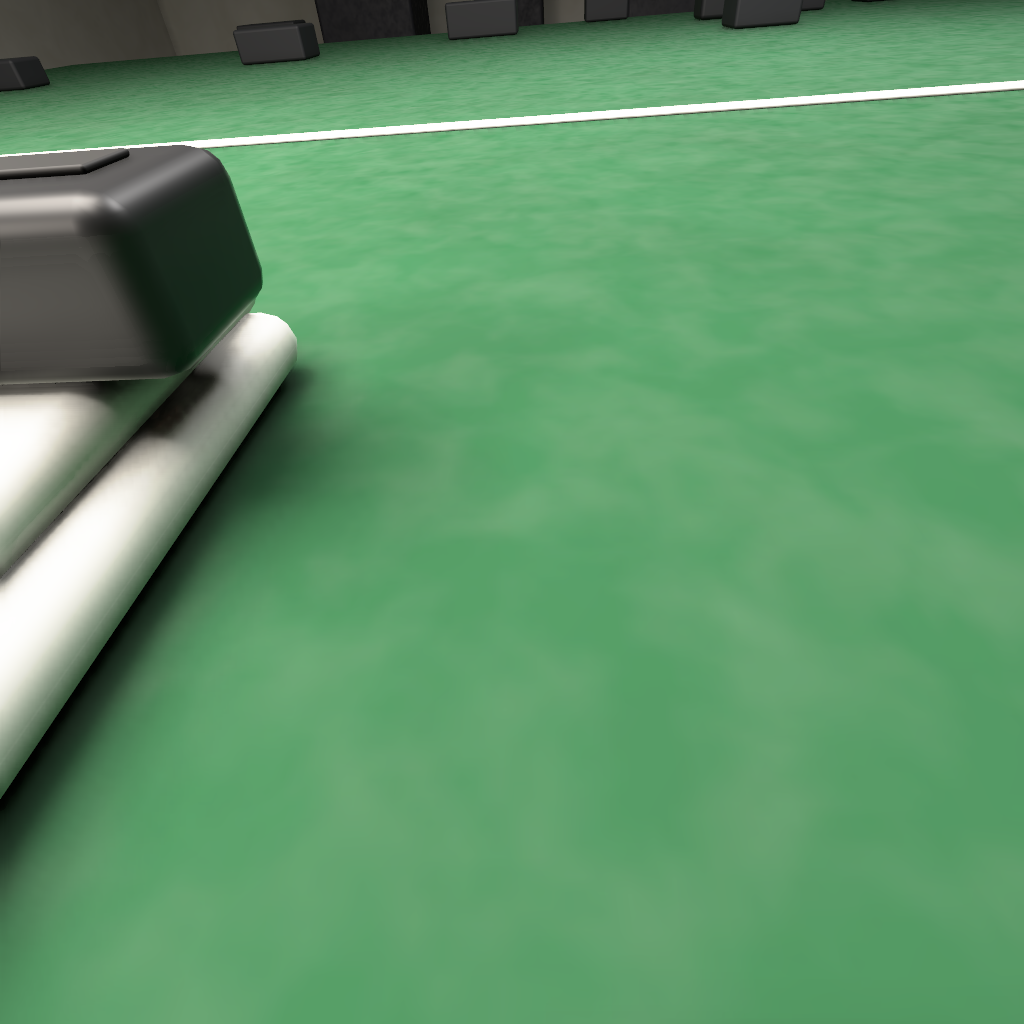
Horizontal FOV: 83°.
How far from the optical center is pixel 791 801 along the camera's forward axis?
14.7cm

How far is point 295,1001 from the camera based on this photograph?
0.124m

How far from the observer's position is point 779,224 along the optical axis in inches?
18.67

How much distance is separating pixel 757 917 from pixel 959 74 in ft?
4.516

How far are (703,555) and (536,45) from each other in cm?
255.4

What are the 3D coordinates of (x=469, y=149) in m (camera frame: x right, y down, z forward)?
(-0.058, -0.493, 0.787)

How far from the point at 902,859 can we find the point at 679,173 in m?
0.659

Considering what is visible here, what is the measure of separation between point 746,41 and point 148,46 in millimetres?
6108

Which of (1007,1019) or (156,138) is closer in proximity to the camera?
(1007,1019)

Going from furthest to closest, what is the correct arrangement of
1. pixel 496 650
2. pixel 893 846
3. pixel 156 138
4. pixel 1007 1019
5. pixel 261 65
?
1. pixel 261 65
2. pixel 156 138
3. pixel 496 650
4. pixel 893 846
5. pixel 1007 1019

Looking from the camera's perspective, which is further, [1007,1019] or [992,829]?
[992,829]

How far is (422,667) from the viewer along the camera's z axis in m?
0.184

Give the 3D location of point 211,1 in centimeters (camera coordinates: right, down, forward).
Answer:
(-279.7, -475.1, 539.2)

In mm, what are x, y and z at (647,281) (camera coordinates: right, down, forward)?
(95, -161, 404)

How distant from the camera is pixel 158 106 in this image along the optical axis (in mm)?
1448

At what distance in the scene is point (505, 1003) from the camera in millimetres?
121

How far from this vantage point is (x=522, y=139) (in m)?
0.814

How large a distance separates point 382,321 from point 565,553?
0.244 metres

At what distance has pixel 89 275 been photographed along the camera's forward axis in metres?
0.178

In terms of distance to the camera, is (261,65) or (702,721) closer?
(702,721)

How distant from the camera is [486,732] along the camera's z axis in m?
0.166

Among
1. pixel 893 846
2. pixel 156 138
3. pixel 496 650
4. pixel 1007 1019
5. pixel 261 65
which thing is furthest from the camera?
pixel 261 65

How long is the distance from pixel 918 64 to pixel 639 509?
1.407m
